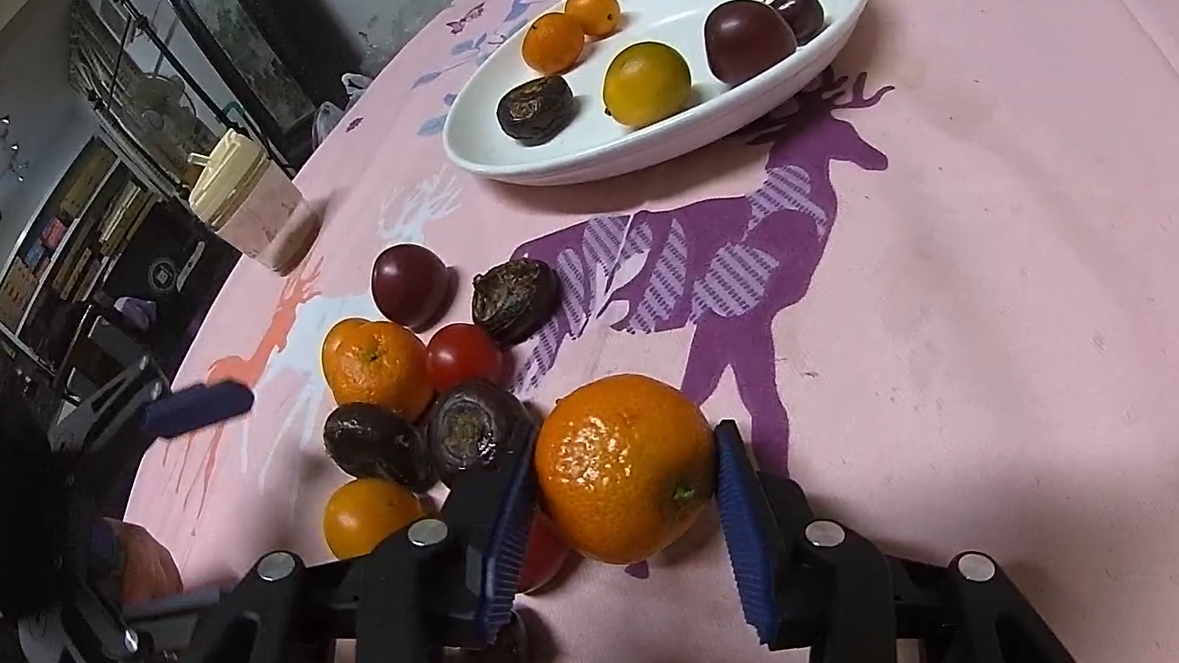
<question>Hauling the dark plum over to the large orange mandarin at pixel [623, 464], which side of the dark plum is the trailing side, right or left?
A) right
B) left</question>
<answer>B</answer>
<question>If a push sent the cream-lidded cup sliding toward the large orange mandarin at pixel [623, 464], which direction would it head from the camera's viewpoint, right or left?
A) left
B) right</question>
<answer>B</answer>
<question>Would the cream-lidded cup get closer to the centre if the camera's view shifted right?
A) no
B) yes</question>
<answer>A</answer>
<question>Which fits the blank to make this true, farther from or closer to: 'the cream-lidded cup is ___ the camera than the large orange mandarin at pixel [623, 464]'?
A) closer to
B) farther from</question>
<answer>B</answer>
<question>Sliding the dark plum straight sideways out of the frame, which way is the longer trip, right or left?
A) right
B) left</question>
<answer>A</answer>
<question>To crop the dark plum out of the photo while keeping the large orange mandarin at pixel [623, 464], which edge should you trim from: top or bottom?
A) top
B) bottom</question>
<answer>A</answer>
